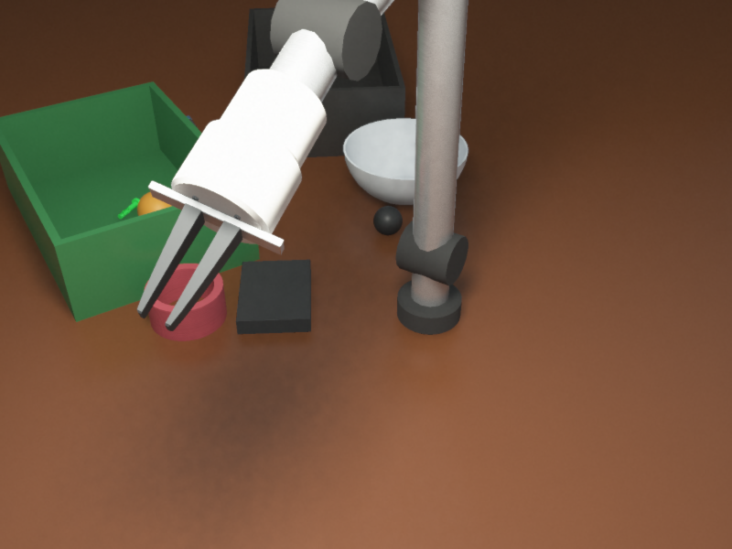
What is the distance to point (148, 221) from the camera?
1.039 metres

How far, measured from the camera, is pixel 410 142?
1.351m

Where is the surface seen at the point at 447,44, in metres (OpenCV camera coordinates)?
(0.081, -0.227, 0.815)

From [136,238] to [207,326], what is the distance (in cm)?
14.3

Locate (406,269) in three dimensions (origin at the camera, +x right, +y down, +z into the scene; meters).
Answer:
(0.050, -0.006, 1.011)

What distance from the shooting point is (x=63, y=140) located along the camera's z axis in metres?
1.313

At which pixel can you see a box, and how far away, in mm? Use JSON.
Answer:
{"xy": [274, 297], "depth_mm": 1064}

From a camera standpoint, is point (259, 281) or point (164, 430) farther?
point (259, 281)

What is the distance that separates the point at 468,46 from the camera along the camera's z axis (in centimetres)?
177.1

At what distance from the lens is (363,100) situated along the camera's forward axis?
4.393 ft

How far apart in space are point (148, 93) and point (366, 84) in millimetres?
450

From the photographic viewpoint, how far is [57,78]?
64.71 inches

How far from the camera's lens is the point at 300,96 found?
611 millimetres

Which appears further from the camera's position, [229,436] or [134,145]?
[134,145]

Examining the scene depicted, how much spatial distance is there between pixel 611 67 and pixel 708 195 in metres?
0.488

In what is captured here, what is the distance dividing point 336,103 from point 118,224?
46.0 cm

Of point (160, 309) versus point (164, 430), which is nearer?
point (164, 430)

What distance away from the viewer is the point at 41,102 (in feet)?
5.118
